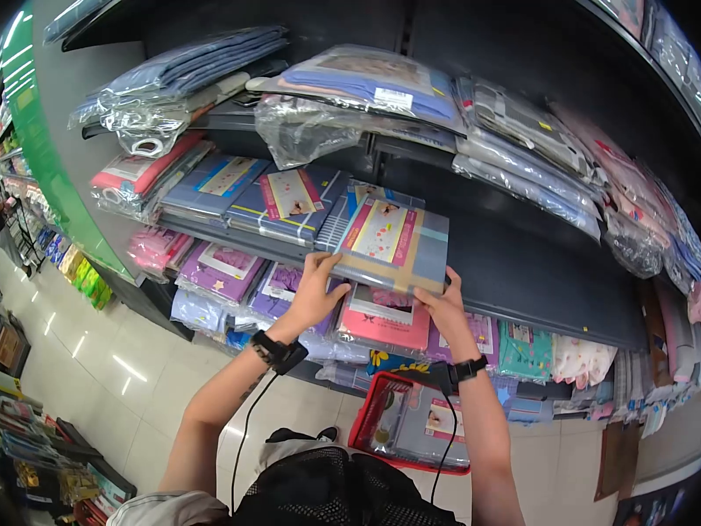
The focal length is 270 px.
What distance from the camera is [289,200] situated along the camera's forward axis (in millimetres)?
656

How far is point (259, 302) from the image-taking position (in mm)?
838

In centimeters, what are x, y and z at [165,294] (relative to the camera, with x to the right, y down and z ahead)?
(-95.2, 16.2, 114.3)

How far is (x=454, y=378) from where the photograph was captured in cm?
44.5

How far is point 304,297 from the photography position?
466mm

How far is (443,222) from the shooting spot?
0.68 meters

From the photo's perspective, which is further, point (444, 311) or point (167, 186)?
point (167, 186)

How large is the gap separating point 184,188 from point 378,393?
105.5cm

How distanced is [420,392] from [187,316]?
1120 mm

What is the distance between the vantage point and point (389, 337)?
793mm

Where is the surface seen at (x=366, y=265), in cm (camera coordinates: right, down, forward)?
(3.2, 0.6, 54.5)

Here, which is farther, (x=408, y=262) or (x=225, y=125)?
(x=408, y=262)

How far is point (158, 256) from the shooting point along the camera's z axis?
83.3 cm

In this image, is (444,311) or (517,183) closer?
(517,183)

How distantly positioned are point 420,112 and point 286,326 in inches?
15.09

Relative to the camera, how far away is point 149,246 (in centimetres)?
84.8

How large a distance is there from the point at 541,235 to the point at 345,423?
1394mm

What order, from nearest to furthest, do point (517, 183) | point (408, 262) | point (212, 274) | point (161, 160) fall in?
1. point (517, 183)
2. point (408, 262)
3. point (161, 160)
4. point (212, 274)

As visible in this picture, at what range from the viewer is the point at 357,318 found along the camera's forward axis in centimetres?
81.8

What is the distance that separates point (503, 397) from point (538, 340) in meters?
0.31

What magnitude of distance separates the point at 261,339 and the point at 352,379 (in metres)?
1.08

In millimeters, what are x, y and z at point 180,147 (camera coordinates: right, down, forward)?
(-548, -377, 689)

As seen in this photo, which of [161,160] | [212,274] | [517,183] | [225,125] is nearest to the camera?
[517,183]
